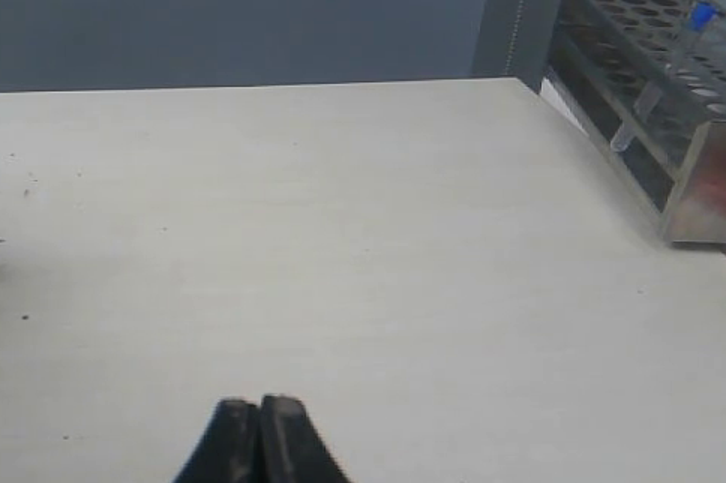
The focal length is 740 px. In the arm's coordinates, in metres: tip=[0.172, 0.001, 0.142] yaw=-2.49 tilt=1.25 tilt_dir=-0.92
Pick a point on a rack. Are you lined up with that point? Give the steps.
Rack: pixel (665, 90)
Going straight down, the gripper lands: below the image
Gap right in the image: about 0.251 m
Gap up in the image: about 0.348 m
Image right, in the arm's axes = (cos(yaw), sin(yaw)) = (cos(-2.49), sin(-2.49)) = (-0.795, -0.606)
Image up, in the arm's axes = (-sin(yaw), cos(yaw)) = (0.606, -0.795)
Move = gap right * image right + gap up * image up = 0.251 * (-0.795, -0.606) + 0.348 * (0.606, -0.795) = (0.011, -0.429) m
Target = tip + move = (0.172, 0.001) + (0.011, -0.429) = (0.183, -0.428) m
Distance to move = sqrt(0.011^2 + (-0.429)^2) = 0.429 m
Lined up (within 0.02 m)? 0.429 >= 0.02, so no
